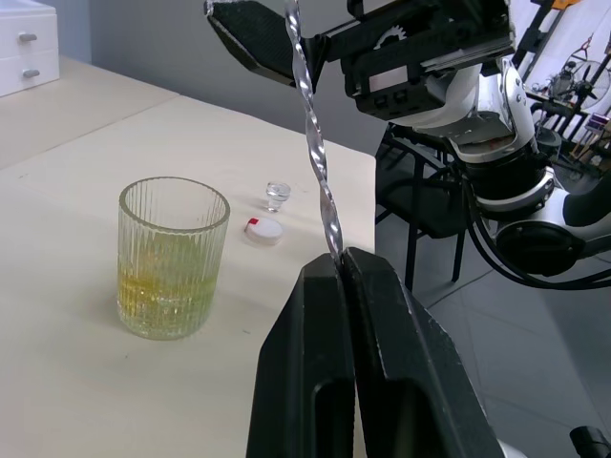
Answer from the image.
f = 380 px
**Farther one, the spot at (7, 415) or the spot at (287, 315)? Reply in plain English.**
That would be the spot at (7, 415).

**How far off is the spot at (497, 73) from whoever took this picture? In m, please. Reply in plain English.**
That's 0.222 meters.

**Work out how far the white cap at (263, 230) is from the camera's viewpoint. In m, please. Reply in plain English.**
About 0.404 meters.

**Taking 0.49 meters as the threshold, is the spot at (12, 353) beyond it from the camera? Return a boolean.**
false

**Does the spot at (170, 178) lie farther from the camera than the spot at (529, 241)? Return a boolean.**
false

